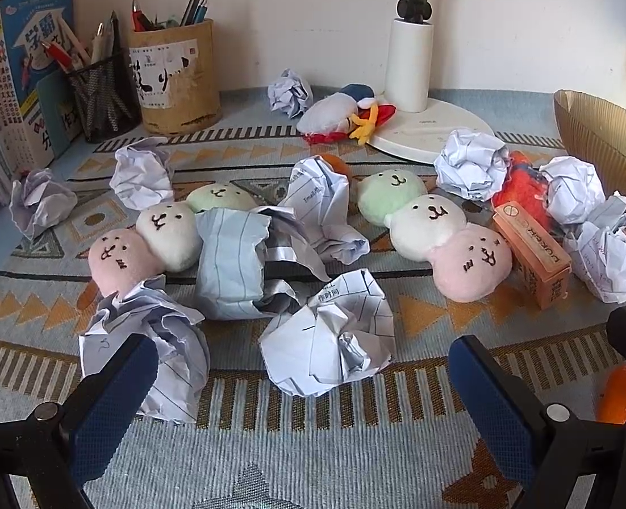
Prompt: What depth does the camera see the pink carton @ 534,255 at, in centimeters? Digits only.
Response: 16.1

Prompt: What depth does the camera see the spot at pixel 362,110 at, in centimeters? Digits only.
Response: 30.5

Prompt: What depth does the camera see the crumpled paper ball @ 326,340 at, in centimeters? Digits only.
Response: 12.5

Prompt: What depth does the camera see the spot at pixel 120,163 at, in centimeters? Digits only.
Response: 22.2

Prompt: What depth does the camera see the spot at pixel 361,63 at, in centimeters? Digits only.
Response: 38.5

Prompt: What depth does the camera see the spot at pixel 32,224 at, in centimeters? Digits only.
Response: 21.2

